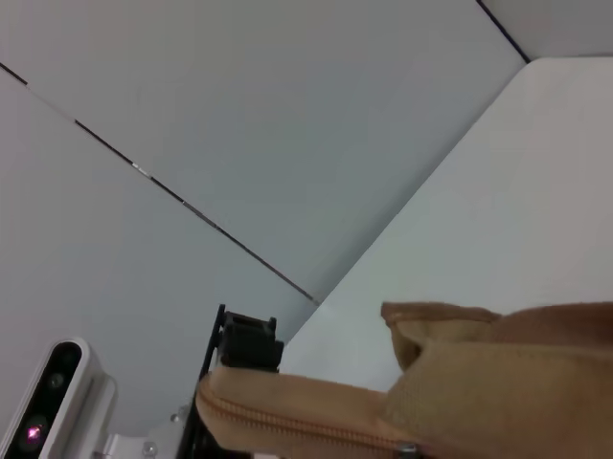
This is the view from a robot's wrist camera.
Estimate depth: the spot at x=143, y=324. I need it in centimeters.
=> Around 73 centimeters
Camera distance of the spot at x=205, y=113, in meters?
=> Around 0.67 meters
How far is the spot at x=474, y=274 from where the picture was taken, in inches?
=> Around 22 inches
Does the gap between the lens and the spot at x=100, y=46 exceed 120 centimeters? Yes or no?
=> No
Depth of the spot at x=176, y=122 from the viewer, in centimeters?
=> Around 66 centimeters
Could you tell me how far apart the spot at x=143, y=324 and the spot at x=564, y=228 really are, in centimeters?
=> Around 50 centimeters
